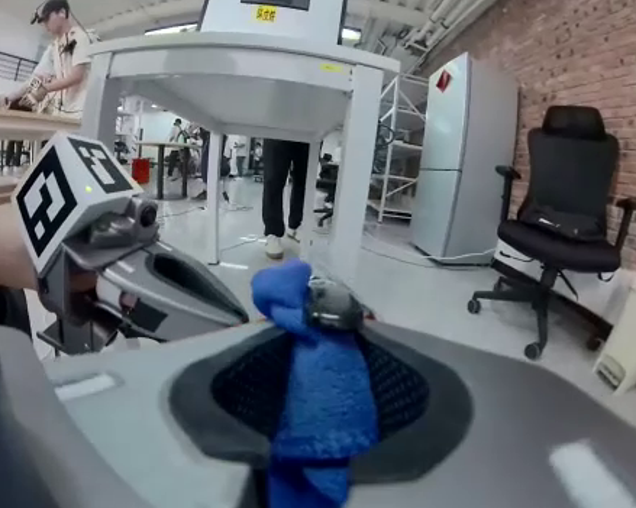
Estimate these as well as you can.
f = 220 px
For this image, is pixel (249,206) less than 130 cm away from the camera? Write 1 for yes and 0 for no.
0

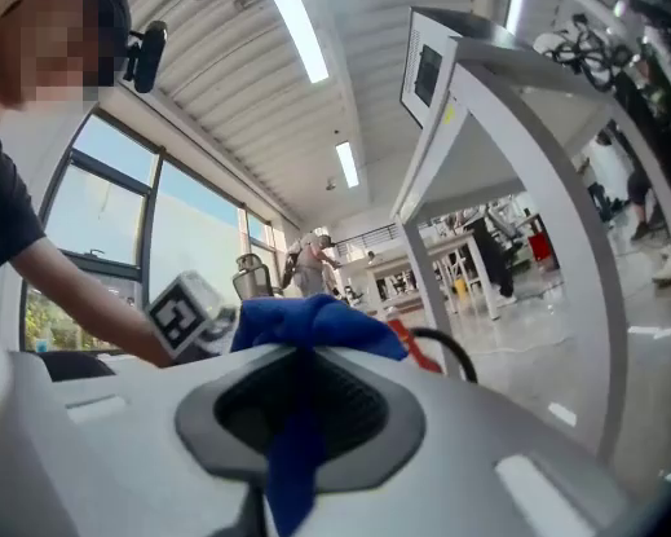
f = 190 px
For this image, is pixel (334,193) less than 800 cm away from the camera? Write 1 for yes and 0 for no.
1

